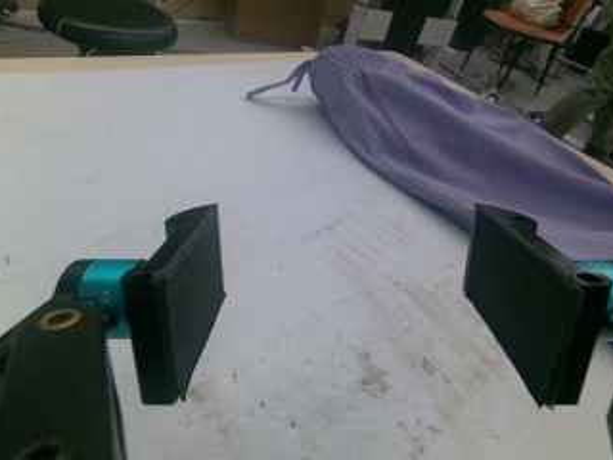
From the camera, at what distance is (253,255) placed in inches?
8.95

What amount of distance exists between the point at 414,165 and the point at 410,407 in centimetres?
19.8

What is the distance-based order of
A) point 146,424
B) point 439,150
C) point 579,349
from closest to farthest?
point 579,349
point 146,424
point 439,150

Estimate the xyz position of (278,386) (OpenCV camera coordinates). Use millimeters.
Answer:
(-12, 65, 173)

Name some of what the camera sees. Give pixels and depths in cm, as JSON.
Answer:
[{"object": "garment", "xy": [479, 144], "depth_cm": 33.9}]

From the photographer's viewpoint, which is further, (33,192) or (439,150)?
(439,150)

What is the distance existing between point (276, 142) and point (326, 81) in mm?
86

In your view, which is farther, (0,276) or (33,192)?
(33,192)

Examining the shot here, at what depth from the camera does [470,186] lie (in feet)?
1.08

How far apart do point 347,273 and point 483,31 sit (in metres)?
3.75

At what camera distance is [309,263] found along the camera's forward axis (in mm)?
232

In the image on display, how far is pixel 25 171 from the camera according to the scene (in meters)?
0.23

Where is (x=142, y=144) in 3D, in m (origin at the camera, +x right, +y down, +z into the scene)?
(-0.111, -0.058, 0.282)

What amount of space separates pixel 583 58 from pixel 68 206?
14.701 ft

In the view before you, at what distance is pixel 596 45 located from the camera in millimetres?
3502

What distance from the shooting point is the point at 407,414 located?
0.18 meters

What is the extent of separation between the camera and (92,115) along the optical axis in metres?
0.29

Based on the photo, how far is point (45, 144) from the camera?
0.841 ft
